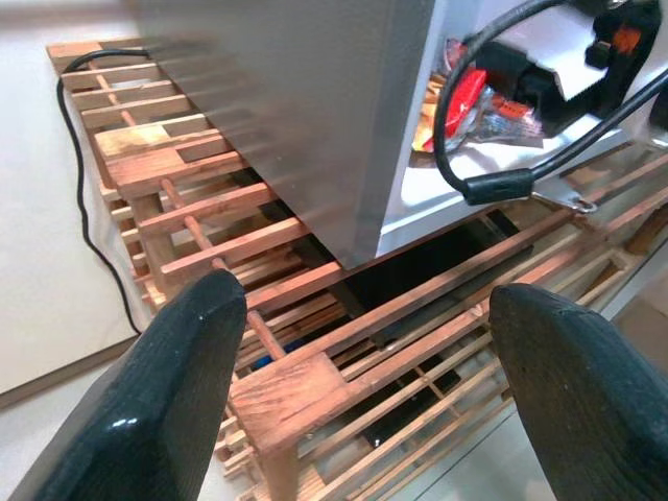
Q1. how far away is point [624, 472] from the camera in this shot
Say it as you would aloud.
A1. Six centimetres.

Q2. Tell me if point [597, 403] is nearer to the camera than 2.9 centimetres. Yes or no?
A2. No.

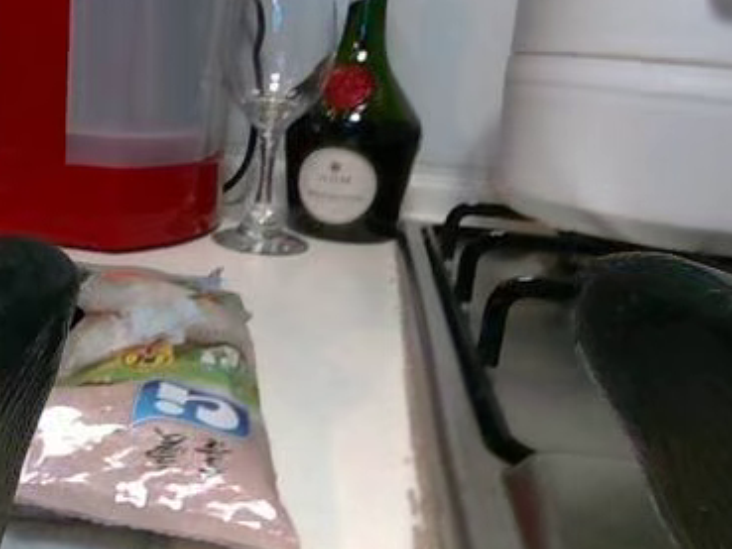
Q3. how far away is point [231, 302] from the camera in this shot
Say it as you would aloud.
A3. Thirty-one centimetres.

Q4. Tell me if the dark green bottle at [354, 100] is nearer to the camera than 100 centimetres. Yes or no?
A4. Yes.

